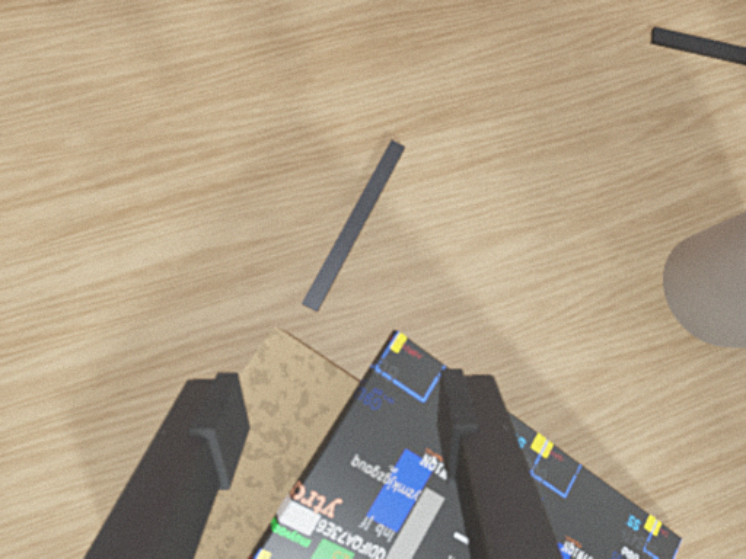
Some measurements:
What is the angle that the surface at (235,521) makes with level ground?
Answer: 0°
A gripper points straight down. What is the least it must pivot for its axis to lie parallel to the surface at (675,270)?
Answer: 4°
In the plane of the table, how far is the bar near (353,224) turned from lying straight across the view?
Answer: 63°
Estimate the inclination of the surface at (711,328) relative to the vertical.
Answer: 4°
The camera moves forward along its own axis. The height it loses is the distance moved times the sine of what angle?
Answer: 78°
